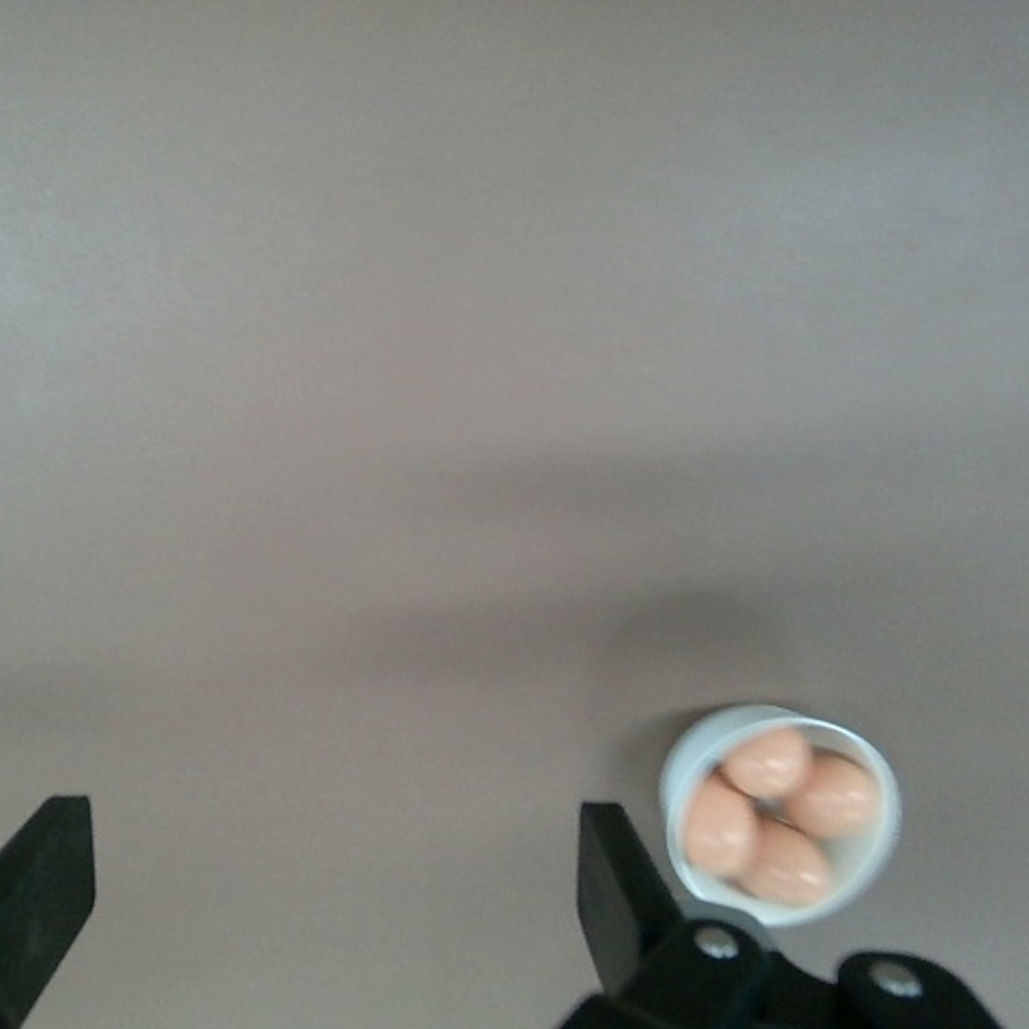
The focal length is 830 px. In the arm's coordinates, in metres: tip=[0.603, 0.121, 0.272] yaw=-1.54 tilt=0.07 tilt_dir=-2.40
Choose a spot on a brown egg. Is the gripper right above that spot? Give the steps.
Brown egg: pixel (832, 804)
Going straight down, the gripper lands at: (346, 544)
Error right in the picture ≈ 0.248 m
Error up in the picture ≈ -0.135 m
Picture right, in the arm's axes = (cos(yaw), sin(yaw)) = (cos(-1.54), sin(-1.54)) = (0.031, -1.000)
Picture up, in the arm's axes = (-sin(yaw), cos(yaw)) = (1.000, 0.031)
Move = error right × picture right + error up × picture up = 0.248 × (0.031, -1.000) + (-0.135) × (1.000, 0.031) = (-0.127, -0.252) m
Goal = tip + move = (0.603, 0.121) + (-0.127, -0.252) = (0.476, -0.131) m
Distance to move = √((-0.127)² + (-0.252)²) = 0.282 m
Lined up (within 0.02 m)? 0.282 ≥ 0.02, so no
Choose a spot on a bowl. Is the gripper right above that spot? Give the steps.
Bowl: pixel (856, 856)
Going straight down, the gripper lands at: (346, 544)
Error right in the picture ≈ 0.269 m
Error up in the picture ≈ -0.170 m
Picture right, in the arm's axes = (cos(yaw), sin(yaw)) = (cos(-1.54), sin(-1.54)) = (0.031, -1.000)
Picture up, in the arm's axes = (-sin(yaw), cos(yaw)) = (1.000, 0.031)
Move = error right × picture right + error up × picture up = 0.269 × (0.031, -1.000) + (-0.170) × (1.000, 0.031) = (-0.162, -0.274) m
Goal = tip + move = (0.603, 0.121) + (-0.162, -0.274) = (0.441, -0.153) m
Distance to move = √((-0.162)² + (-0.274)²) = 0.318 m
Lined up (within 0.02 m)? 0.318 ≥ 0.02, so no
